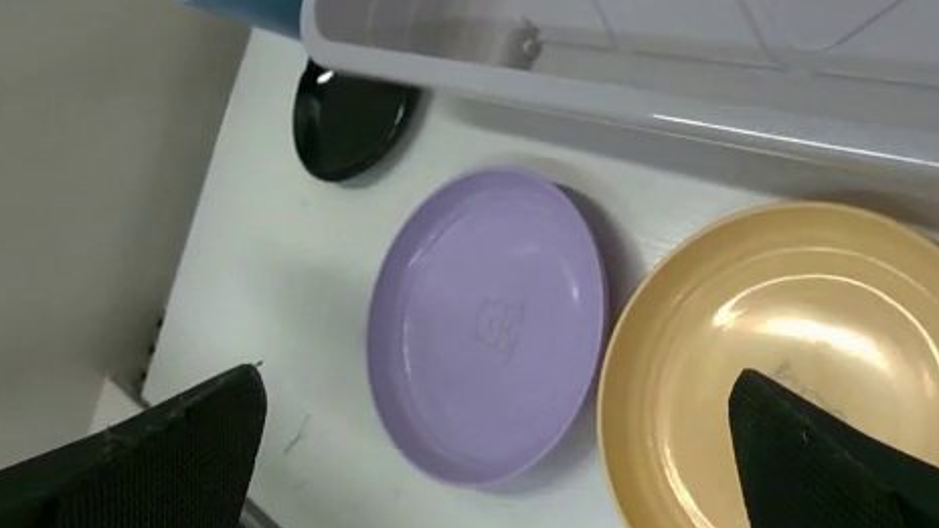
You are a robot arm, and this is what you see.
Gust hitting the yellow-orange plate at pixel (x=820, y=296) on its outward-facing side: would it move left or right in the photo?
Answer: left
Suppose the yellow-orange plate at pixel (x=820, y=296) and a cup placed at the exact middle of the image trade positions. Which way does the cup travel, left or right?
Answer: right
